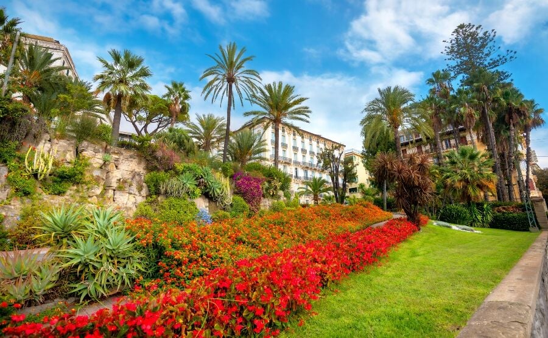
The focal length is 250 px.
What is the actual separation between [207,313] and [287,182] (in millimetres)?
20303

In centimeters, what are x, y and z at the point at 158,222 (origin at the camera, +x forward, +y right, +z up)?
(850, -391, -183)

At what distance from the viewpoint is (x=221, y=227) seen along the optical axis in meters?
8.84

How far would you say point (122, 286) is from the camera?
591cm

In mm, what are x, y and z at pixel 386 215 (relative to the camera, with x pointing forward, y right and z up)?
(19000, 8560, -3530)

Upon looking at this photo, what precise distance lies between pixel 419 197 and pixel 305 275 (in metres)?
12.3

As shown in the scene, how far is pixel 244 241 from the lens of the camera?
8.34 meters

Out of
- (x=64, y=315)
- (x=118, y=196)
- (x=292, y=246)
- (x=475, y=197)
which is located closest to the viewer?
(x=64, y=315)

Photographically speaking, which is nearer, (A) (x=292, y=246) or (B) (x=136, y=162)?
(A) (x=292, y=246)

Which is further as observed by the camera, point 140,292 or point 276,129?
point 276,129

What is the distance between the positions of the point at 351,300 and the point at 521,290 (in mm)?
2880

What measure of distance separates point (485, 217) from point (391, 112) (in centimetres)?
1304

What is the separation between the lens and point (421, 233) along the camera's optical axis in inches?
556

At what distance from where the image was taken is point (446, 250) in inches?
395

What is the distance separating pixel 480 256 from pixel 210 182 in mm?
13305

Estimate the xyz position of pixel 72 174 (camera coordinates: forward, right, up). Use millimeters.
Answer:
(11953, -9595, -247)

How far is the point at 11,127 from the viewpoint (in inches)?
448

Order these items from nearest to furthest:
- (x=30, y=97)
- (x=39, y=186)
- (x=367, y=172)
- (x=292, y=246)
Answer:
(x=292, y=246) → (x=39, y=186) → (x=30, y=97) → (x=367, y=172)

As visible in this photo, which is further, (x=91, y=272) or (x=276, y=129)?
(x=276, y=129)

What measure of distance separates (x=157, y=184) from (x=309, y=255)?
11.1 metres

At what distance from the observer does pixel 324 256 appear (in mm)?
5875

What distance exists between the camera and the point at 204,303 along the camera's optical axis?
3297 mm

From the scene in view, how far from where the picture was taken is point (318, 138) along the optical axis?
57375 millimetres
